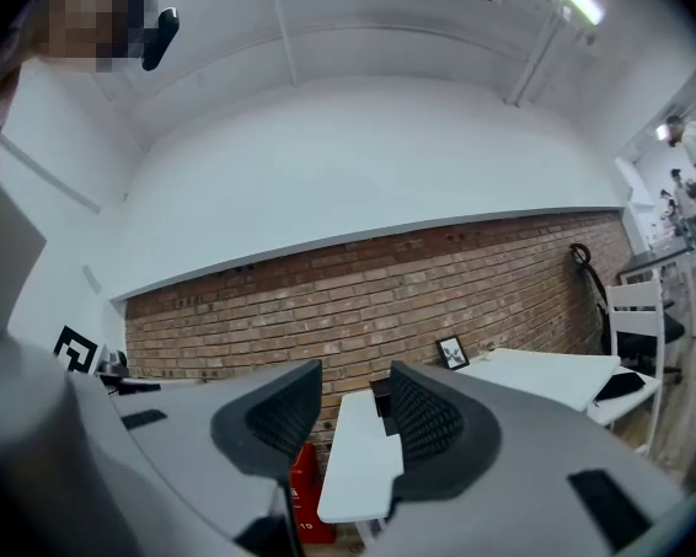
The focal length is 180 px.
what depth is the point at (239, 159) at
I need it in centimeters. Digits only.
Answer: 95.3
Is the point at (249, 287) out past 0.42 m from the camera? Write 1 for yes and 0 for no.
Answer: 1
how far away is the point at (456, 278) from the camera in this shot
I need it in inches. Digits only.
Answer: 33.6
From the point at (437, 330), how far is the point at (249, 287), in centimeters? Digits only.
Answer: 95.6
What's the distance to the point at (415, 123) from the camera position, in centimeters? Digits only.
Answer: 96.7
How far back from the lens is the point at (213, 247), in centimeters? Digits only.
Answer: 81.0
